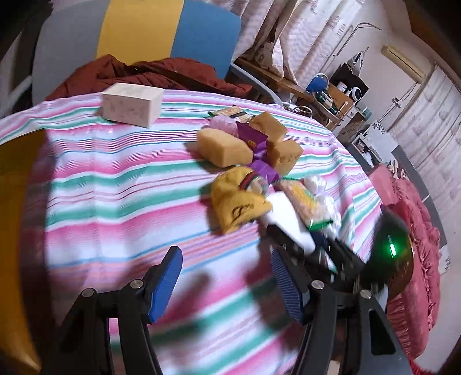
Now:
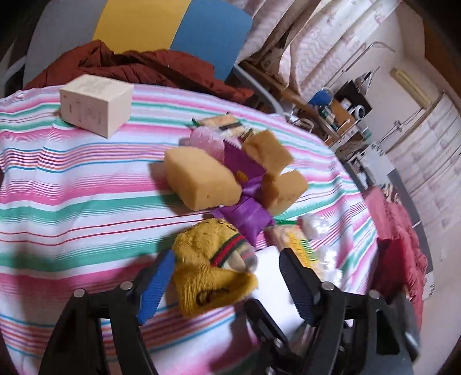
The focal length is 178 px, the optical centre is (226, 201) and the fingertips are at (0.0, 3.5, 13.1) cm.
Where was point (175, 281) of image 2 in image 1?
[215, 208]
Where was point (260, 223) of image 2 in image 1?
[269, 174]
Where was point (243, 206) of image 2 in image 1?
[255, 163]
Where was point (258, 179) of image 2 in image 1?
[263, 145]
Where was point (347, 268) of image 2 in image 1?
[348, 217]
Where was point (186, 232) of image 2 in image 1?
[220, 175]
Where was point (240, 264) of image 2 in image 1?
[258, 189]
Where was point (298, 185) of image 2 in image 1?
[294, 148]
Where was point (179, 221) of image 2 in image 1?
[212, 176]
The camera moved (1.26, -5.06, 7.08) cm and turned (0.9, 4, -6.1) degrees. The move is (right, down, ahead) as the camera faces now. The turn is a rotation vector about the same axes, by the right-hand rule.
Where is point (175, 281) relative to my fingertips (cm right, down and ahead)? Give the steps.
Same point in image 1: (215, 208)
Lens distortion: too large to triangulate
Depth by eye ≈ 11.4 cm
Right of the camera ≈ -3.6 cm
Down from the camera ≈ 5.7 cm
From the fingertips = (right, down, depth) - fingertips = (-3.6, 5.7, 11.4) - (0.0, 3.5, 13.1) = (-3.6, 2.2, -1.7) cm
If I closed now, would that point be between the fingertips? maybe
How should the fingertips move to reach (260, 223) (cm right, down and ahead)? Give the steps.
Same point in image 1: (269, 174)
Lens distortion: small
Without the rotation = (269, 174) rotated by (-0.9, -4, 6.1) degrees = (258, 181)
Shift in y = 181 - 223 = -42 px
Pixels from centre = 181 - 201 = -20 px
Depth = (focal length · move down - pixels from centre · move ahead) / shift = (178 · (-5.06) - (-20) · 7.08) / (-42) = (-900.68 - (-141.6)) / (-42) = -759.08 / (-42) = 18.1 cm
Right of the camera = (x - centre x) · depth / focal length = (260 - 226) · 18.1 / 178 = 3.5 cm
Down from the camera = (y - centre y) · depth / focal length = (223 - 201) · 18.1 / 178 = 2.2 cm
From the fingertips = (right, down, depth) - fingertips = (3.5, 2.2, 18.1) - (0.0, 3.5, 13.1) = (3.5, -1.3, 5.0) cm
If I closed now, would that point be between the fingertips? no
